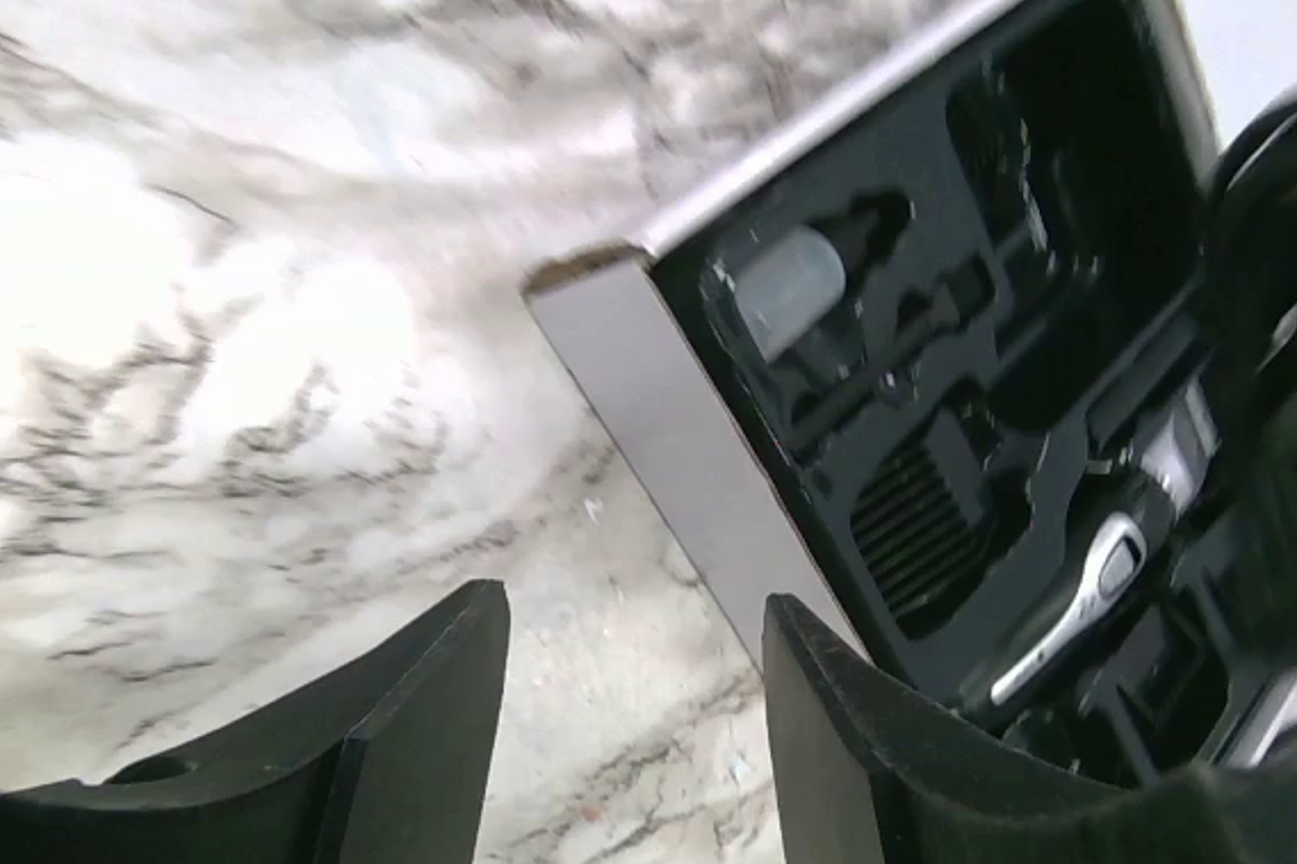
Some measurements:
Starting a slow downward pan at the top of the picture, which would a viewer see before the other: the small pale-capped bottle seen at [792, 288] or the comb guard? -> the small pale-capped bottle
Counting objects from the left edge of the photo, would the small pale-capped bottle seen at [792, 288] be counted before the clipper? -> yes
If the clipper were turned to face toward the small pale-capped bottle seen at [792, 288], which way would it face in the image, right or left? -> left
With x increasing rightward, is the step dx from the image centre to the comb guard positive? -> yes
